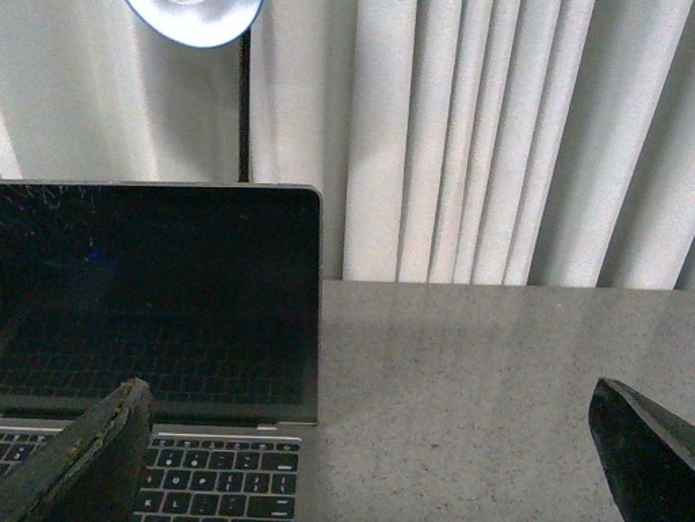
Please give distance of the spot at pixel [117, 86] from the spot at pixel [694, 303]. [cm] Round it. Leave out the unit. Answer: 67
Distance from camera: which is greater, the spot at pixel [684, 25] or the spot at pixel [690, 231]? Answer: spot at pixel [690, 231]
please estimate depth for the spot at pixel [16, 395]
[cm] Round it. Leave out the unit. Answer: 41
